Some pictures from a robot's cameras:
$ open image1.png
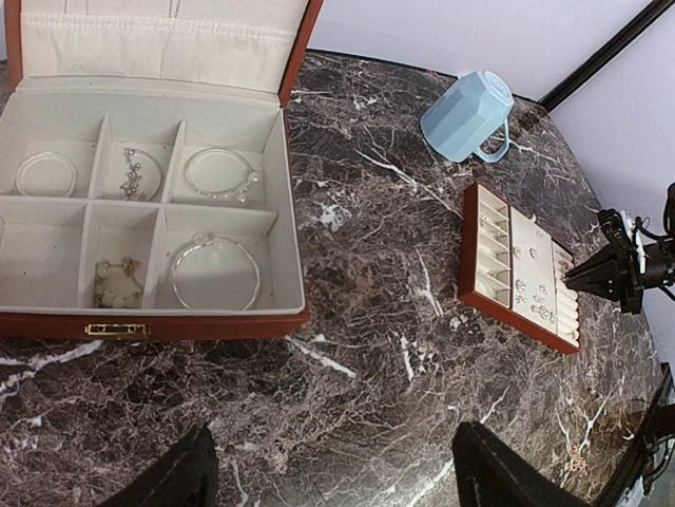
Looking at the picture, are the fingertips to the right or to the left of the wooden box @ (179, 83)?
right
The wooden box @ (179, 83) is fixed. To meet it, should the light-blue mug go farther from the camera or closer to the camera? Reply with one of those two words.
closer
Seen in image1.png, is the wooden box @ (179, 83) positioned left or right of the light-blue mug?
left
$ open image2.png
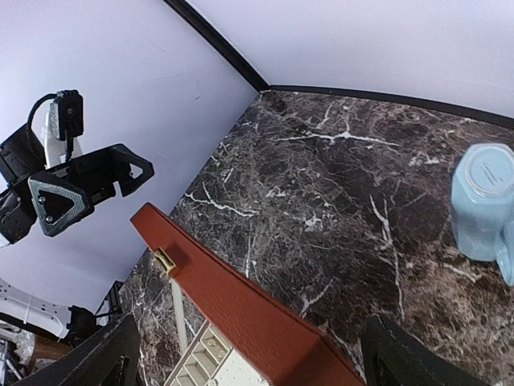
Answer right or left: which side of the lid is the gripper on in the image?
left
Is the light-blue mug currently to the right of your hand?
yes
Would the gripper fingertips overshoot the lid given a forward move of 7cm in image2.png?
no
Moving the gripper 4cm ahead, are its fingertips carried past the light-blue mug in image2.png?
no
